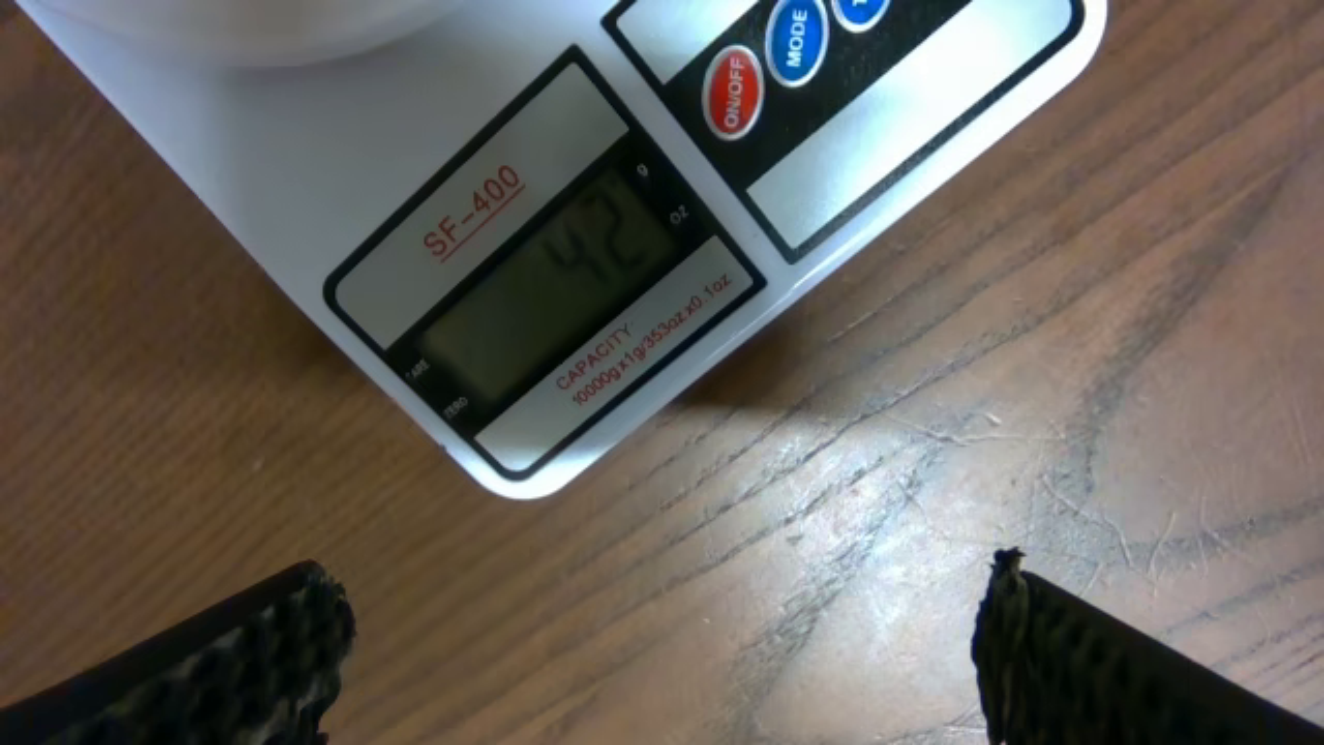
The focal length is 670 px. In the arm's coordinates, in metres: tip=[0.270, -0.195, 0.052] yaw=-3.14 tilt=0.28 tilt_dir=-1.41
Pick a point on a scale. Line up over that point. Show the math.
Scale: pixel (545, 193)
Spot straight below the gripper: (676, 472)
Offset right in the picture ≈ -0.025 m
Offset up in the picture ≈ 0.061 m
Picture right, in the arm's axes = (cos(yaw), sin(yaw)) = (cos(-3.14), sin(-3.14)) = (-1.000, -0.002)
Picture up, in the arm's axes = (-sin(yaw), cos(yaw)) = (0.002, -1.000)
Move = offset right * picture right + offset up * picture up = -0.025 * (-1.000, -0.002) + 0.061 * (0.002, -1.000) = (0.025, -0.061) m
New position = tip + move = (0.270, -0.195) + (0.025, -0.061) = (0.295, -0.256) m
Length of the move = sqrt(0.025^2 + (-0.061)^2) = 0.066 m
Lined up already (within 0.02 m)? 0.066 >= 0.02, so no
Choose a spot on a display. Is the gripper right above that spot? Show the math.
Display: pixel (563, 282)
Spot straight below the gripper: (676, 472)
Offset right in the picture ≈ -0.022 m
Offset up in the picture ≈ 0.044 m
Picture right, in the arm's axes = (cos(yaw), sin(yaw)) = (cos(-3.14), sin(-3.14)) = (-1.000, -0.002)
Picture up, in the arm's axes = (-sin(yaw), cos(yaw)) = (0.002, -1.000)
Move = offset right * picture right + offset up * picture up = -0.022 * (-1.000, -0.002) + 0.044 * (0.002, -1.000) = (0.022, -0.044) m
New position = tip + move = (0.270, -0.195) + (0.022, -0.044) = (0.292, -0.239) m
Length of the move = sqrt(0.022^2 + (-0.044)^2) = 0.049 m
Lined up (within 0.02 m)? 0.049 >= 0.02, so no
